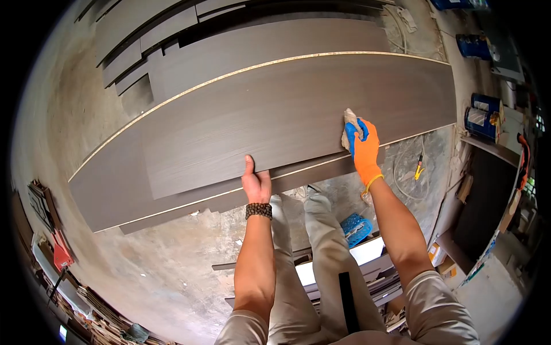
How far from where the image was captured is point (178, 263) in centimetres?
110.7

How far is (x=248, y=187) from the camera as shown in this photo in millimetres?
462

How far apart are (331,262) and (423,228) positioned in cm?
168.7

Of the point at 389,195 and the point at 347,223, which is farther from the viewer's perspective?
the point at 347,223

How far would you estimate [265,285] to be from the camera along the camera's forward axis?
32.2 centimetres

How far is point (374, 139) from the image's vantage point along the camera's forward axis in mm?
420

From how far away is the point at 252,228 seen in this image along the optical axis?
41.2cm

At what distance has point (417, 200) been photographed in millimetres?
1224

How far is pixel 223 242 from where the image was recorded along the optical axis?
3.466 feet

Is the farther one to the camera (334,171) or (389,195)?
(334,171)

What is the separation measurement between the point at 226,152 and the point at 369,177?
404mm

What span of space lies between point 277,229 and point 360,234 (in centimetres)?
73.9

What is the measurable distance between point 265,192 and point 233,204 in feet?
0.965

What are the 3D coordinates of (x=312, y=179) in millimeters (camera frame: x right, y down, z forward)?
(125, 10, 702)

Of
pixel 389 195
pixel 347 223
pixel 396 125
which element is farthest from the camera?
pixel 347 223

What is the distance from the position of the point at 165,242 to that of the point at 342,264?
114.3 cm

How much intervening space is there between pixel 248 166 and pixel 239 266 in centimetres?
26.7

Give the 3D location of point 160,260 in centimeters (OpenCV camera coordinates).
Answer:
(-96.3, 66.5, 105.5)

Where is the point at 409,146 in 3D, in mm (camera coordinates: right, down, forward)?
(893, -210, 985)

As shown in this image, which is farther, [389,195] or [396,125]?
[396,125]

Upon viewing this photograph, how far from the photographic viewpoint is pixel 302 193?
0.909 meters

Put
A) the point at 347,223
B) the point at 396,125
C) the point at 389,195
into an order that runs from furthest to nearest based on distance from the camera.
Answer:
1. the point at 347,223
2. the point at 396,125
3. the point at 389,195

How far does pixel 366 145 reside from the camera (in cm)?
42.3
